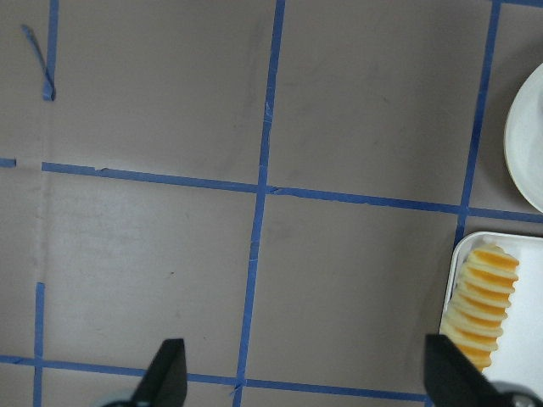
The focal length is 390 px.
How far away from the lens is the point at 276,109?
1.444 feet

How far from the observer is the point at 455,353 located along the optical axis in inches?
5.07

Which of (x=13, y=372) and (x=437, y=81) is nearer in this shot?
(x=437, y=81)

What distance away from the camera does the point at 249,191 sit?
451 mm

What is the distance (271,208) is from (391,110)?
17.6 centimetres

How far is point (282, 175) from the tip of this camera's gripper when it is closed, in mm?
304

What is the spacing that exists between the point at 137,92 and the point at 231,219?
6.91 inches

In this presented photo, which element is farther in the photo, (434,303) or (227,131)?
(434,303)

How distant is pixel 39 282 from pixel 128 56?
0.282 meters

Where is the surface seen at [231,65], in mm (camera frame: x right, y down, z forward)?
(-50, -149, 433)

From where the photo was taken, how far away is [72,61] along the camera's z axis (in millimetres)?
429

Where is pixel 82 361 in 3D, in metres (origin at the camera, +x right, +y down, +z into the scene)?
(-0.235, 0.195, 0.474)

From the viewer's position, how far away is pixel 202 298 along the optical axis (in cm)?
46.7

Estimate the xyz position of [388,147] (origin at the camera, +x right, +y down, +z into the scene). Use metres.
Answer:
(0.127, -0.061, 0.448)

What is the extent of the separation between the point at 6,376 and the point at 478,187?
2.007ft

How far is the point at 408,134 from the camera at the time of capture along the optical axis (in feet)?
1.465

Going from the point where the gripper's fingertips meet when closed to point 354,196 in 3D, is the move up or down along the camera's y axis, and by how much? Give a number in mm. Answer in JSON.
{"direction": "up", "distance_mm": 65}

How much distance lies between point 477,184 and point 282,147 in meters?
0.230

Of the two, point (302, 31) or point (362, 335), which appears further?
point (362, 335)

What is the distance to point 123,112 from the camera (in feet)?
1.434

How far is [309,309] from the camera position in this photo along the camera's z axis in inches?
18.56

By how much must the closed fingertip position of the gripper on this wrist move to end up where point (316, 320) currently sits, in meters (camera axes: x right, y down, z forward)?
(0.037, 0.084, 0.314)

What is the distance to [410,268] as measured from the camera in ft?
1.532

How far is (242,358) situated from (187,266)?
0.431ft

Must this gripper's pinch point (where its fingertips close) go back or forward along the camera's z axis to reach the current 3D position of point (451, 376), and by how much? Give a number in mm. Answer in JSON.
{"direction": "back", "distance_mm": 37}
